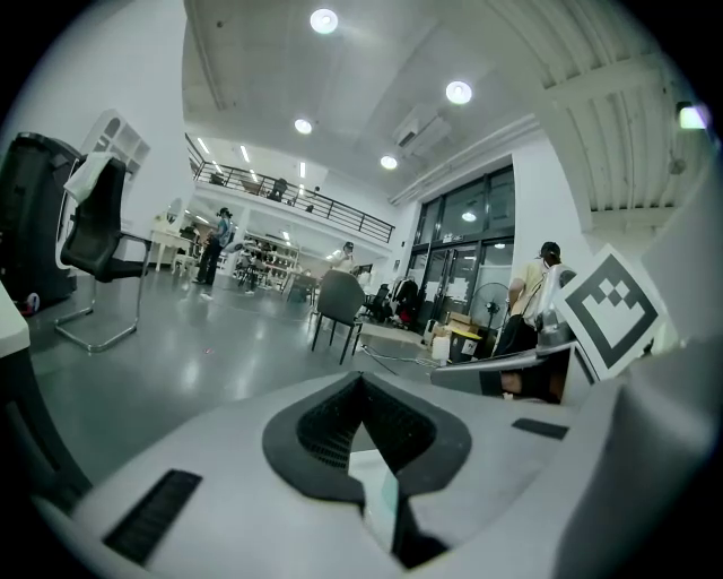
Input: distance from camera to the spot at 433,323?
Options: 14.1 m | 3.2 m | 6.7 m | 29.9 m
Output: 3.2 m
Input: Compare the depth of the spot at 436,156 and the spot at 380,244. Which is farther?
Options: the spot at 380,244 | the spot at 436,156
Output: the spot at 380,244
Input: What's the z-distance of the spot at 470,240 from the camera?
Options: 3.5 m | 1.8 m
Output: 3.5 m
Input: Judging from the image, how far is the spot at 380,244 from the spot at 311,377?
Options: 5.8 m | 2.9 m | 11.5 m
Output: 5.8 m
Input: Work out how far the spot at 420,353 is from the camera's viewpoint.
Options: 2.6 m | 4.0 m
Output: 2.6 m
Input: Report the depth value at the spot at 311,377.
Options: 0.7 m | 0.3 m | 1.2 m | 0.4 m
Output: 1.2 m
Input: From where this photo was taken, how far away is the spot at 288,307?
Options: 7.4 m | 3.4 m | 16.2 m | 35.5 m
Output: 3.4 m
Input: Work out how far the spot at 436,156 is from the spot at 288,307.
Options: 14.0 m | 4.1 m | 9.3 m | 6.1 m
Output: 6.1 m
